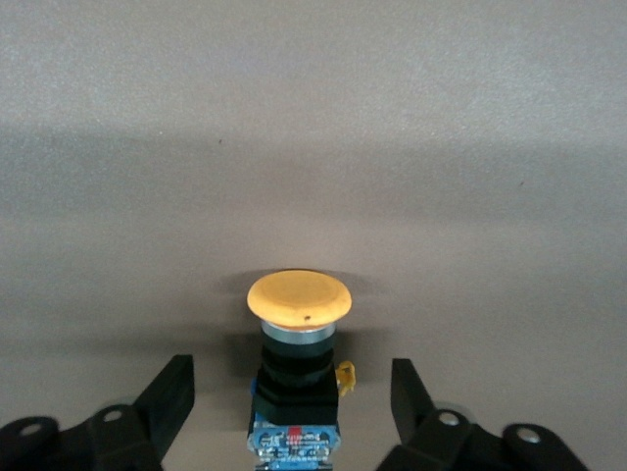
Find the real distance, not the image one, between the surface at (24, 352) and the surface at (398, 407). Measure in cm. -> Estimated: 15.8 centimeters.
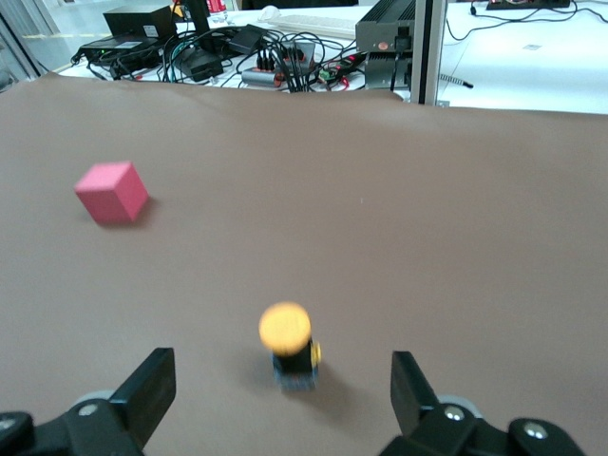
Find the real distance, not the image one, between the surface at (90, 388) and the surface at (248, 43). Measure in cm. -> Estimated: 94.6 centimeters.
